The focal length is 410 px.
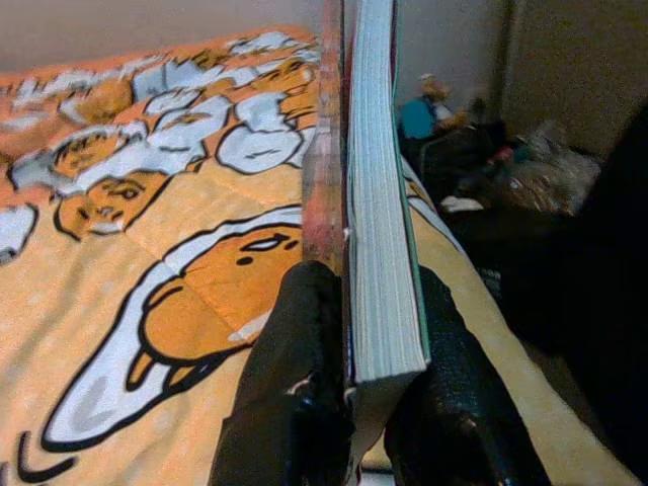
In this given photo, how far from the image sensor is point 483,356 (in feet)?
0.213

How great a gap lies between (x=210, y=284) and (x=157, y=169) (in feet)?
0.803

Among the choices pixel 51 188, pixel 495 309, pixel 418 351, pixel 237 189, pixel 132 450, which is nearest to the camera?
pixel 418 351

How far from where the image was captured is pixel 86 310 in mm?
315

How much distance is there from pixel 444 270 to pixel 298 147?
0.255 metres

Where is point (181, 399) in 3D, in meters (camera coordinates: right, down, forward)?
(-0.086, 0.097, 0.250)

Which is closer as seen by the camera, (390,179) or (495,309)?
(390,179)

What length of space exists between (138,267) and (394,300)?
0.328m

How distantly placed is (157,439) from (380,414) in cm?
21.4

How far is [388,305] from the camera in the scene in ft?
0.209

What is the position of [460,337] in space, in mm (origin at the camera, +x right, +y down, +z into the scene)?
(21, 15, 65)

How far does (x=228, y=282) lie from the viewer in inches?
12.39

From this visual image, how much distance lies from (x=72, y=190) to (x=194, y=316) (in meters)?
0.298

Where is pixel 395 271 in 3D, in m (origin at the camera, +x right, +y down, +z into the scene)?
(0.012, 0.005, 0.066)

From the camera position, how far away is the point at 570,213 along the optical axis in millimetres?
862

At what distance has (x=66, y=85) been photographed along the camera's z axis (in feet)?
3.189

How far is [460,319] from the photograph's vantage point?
2.72 inches

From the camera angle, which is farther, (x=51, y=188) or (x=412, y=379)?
(x=51, y=188)

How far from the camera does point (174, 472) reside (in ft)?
0.726

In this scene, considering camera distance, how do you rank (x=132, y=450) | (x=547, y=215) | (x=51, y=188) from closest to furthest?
(x=132, y=450), (x=51, y=188), (x=547, y=215)

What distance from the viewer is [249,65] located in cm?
86.1

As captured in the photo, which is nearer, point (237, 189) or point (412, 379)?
point (412, 379)

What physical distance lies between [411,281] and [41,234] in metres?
0.463
